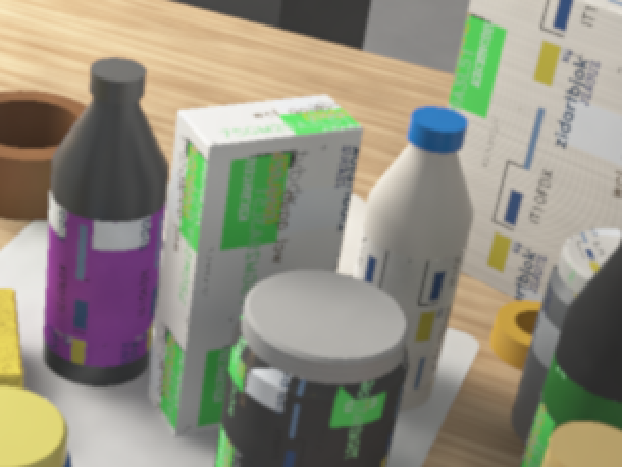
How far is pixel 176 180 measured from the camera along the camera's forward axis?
753 millimetres

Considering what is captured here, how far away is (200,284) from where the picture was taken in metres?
0.753

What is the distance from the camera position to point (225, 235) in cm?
74.4

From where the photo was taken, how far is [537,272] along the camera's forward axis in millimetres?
965

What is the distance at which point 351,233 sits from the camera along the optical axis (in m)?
1.003

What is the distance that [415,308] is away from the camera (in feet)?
2.686

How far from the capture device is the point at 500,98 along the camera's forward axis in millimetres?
938

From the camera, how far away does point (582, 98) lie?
0.905 meters

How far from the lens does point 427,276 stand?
2.653ft
